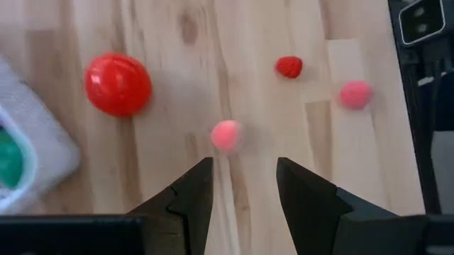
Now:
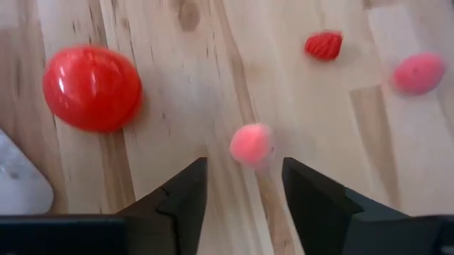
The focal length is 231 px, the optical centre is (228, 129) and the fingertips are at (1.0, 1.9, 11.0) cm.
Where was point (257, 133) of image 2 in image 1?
[232, 127]
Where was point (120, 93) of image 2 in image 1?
[136, 90]
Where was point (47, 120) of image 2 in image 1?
[76, 101]
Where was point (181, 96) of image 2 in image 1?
[178, 94]
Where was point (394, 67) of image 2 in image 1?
[340, 88]
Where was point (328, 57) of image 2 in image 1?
[290, 76]
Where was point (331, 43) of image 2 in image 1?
[294, 66]
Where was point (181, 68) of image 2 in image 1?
[180, 73]
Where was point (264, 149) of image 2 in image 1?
[236, 140]
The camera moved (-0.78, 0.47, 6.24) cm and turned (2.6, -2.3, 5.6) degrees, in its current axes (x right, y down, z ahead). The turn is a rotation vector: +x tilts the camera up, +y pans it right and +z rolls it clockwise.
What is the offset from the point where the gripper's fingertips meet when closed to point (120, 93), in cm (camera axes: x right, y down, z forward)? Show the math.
Same point in image 1: (136, 90)
Lens distortion: small
Corrected for the turn = (136, 90) rotated by (-2.6, 2.3, -5.6) degrees = (144, 110)
Parallax in x = 144 - 120 = 24 px
Pixels from centre = 144 - 228 = -84 px
Depth = (focal length * move right - pixels from centre * move ahead) / parallax = (231 * (-0.78) - (-84) * 6.24) / 24 = (-180.18 - (-524.16)) / 24 = 343.98 / 24 = 14.3 cm
Right of the camera = (x - centre x) * depth / focal length = (120 - 228) * 14.3 / 231 = -6.7 cm
Down from the camera = (y - centre y) * depth / focal length = (93 - 129) * 14.3 / 231 = -2.2 cm
Offset = (right, down, depth) - fingertips = (-6.7, -2.2, 14.3) - (1.0, 1.9, 11.0) = (-7.7, -4.1, 3.3) cm
Between the fingers? no
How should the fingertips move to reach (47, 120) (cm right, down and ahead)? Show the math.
Same point in image 1: (76, 101)
Lens distortion: small
Corrected for the turn = (76, 101) rotated by (-2.6, 2.3, -5.6) degrees = (88, 126)
Parallax in x = 88 - 47 = 41 px
Pixels from centre = 88 - 228 = -140 px
Depth = (focal length * move right - pixels from centre * move ahead) / parallax = (231 * (-0.78) - (-140) * 6.24) / 41 = (-180.18 - (-873.6)) / 41 = 693.42 / 41 = 16.9 cm
Right of the camera: about -13.5 cm
Down from the camera: about -0.7 cm
Offset = (right, down, depth) - fingertips = (-13.5, -0.7, 16.9) - (1.0, 1.9, 11.0) = (-14.5, -2.6, 5.9) cm
Between the fingers? no
